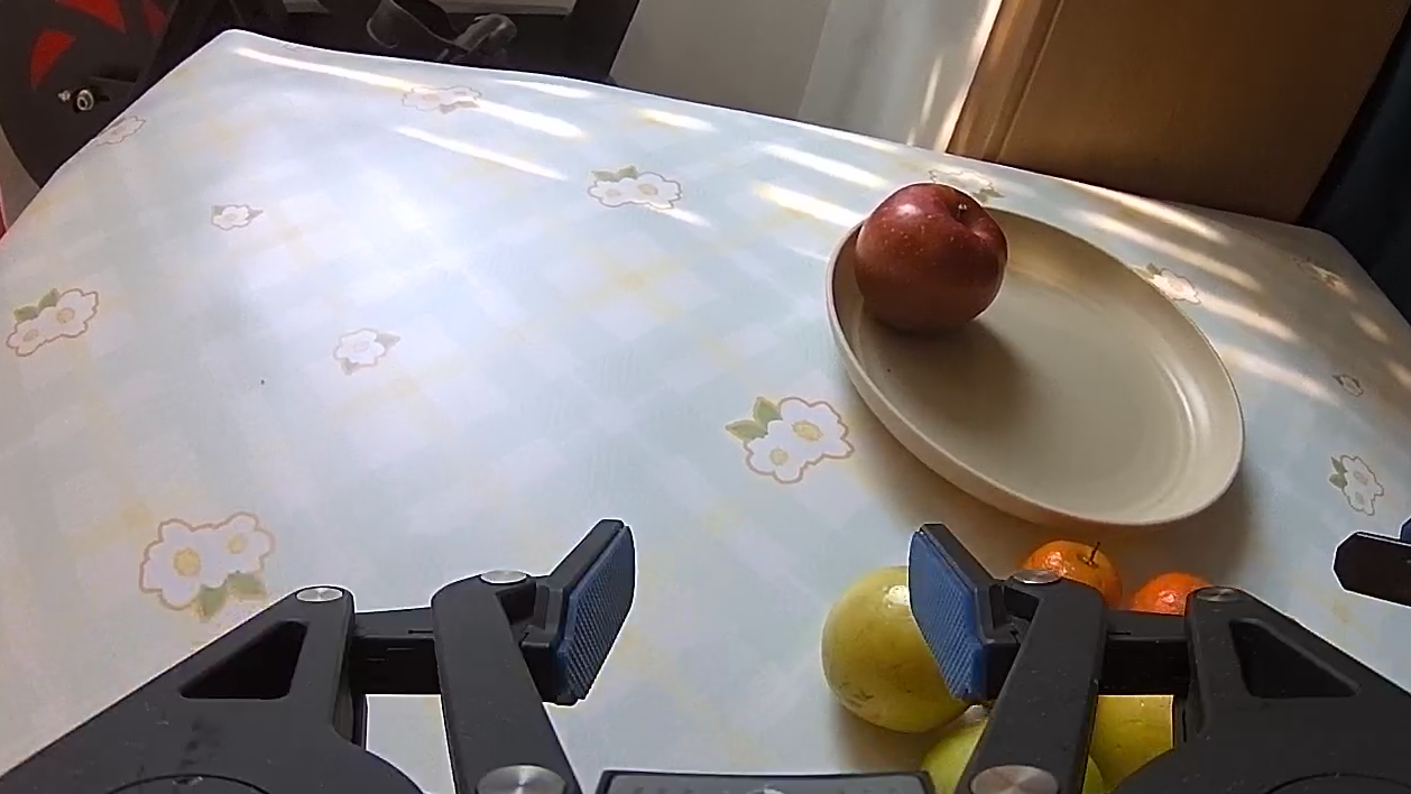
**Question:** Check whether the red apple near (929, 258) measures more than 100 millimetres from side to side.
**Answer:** Nope.

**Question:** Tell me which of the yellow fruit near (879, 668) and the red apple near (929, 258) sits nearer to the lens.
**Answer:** It looks like the yellow fruit is nearer.

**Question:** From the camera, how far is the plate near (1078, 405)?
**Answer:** Looks like 350 millimetres.

